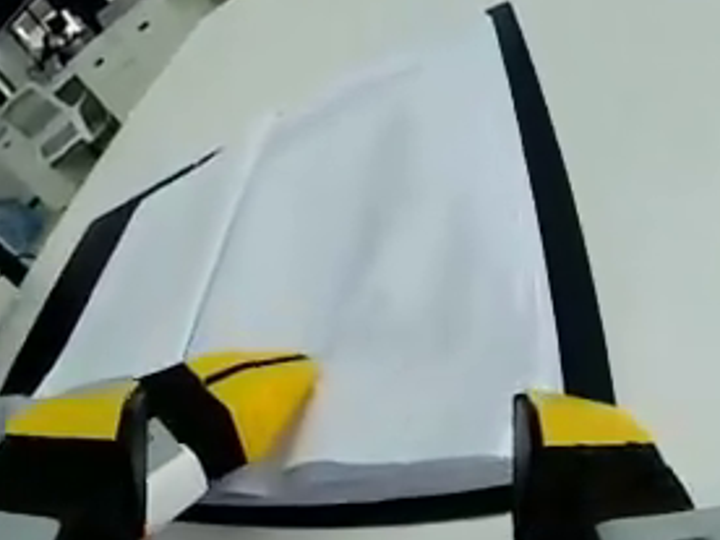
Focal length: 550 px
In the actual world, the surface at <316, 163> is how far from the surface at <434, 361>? It's about 175 millimetres.
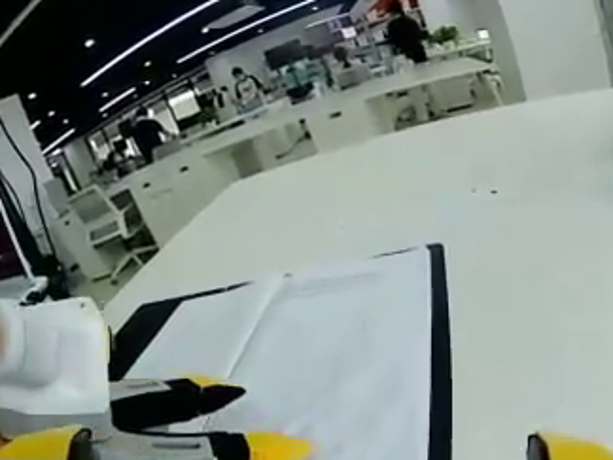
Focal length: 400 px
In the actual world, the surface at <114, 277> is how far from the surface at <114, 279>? It's about 21 millimetres.
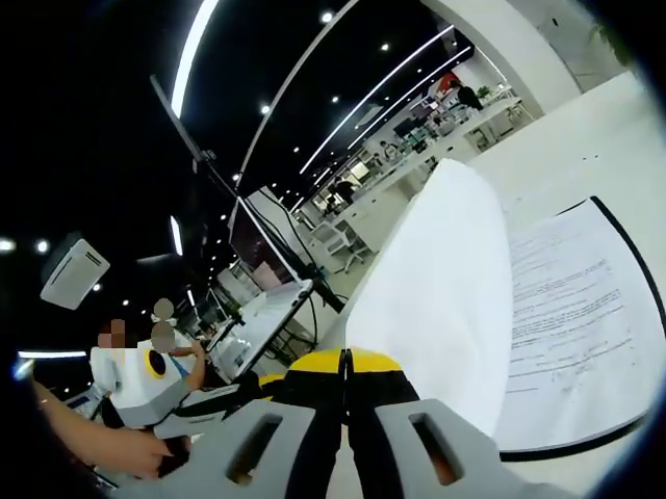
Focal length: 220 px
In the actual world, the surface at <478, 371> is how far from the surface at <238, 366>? It's about 420 millimetres.
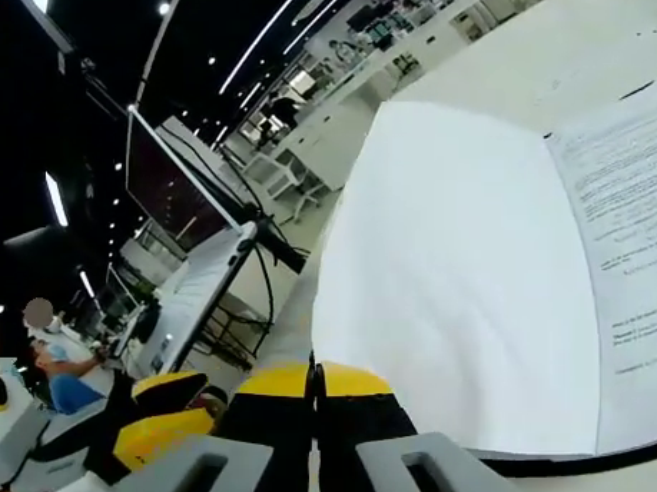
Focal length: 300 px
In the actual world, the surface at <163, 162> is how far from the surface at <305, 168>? It's about 2769 millimetres.
